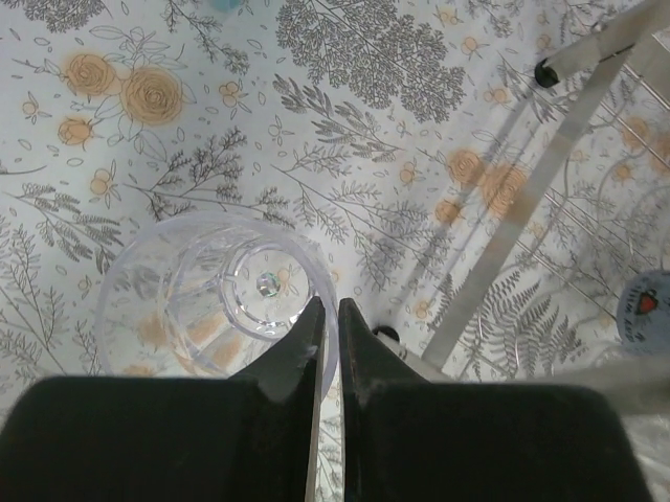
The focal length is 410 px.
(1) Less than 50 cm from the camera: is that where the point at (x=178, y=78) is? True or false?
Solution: true
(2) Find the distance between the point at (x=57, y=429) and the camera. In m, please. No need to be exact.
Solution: 0.03 m
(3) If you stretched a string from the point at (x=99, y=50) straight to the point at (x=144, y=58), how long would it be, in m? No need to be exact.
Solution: 0.03 m
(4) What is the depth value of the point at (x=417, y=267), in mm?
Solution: 322 mm
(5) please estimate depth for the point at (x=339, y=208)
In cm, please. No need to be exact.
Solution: 31 cm
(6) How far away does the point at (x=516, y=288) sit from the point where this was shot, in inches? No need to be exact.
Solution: 13 in
